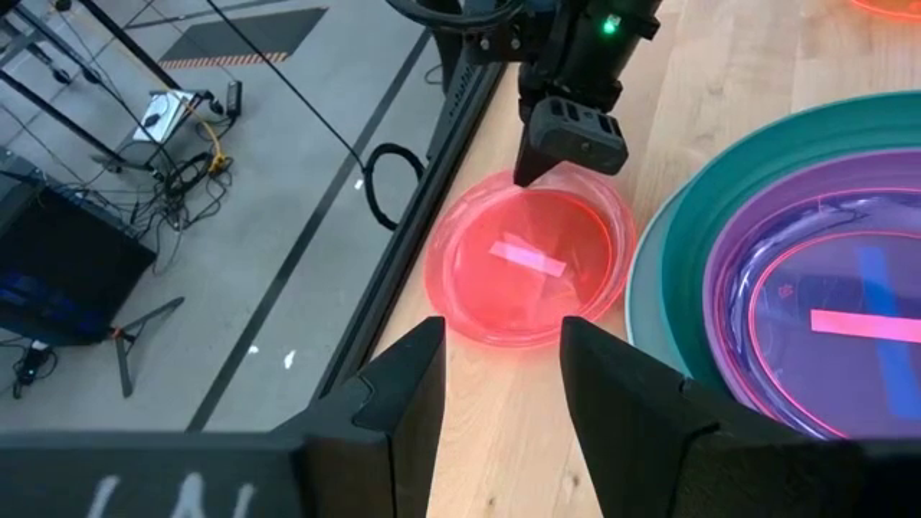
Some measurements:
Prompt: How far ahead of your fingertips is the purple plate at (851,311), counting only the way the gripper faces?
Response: 12.0 centimetres

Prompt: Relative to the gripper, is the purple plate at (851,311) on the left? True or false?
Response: False

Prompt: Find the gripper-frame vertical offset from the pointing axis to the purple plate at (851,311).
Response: 4.9 centimetres down

